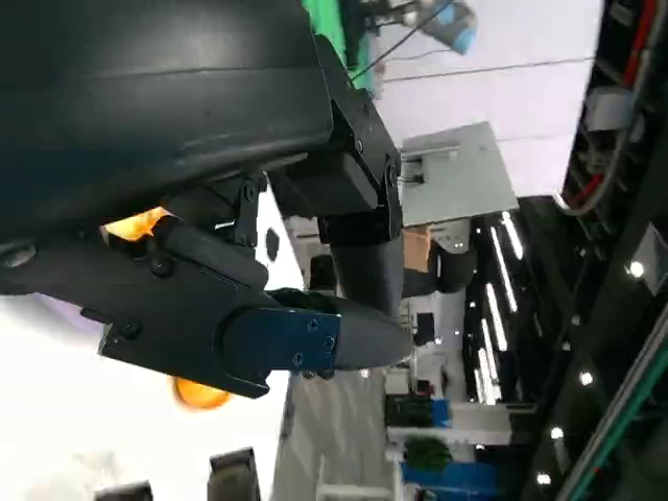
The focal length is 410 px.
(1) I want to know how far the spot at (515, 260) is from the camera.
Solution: I'd estimate 6.00 meters.
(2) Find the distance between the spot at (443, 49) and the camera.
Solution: The depth is 1.98 meters.
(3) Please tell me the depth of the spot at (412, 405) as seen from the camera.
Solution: The camera is 6.02 meters from the spot at (412, 405).
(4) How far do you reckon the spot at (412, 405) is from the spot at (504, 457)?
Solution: Roughly 1.38 meters.
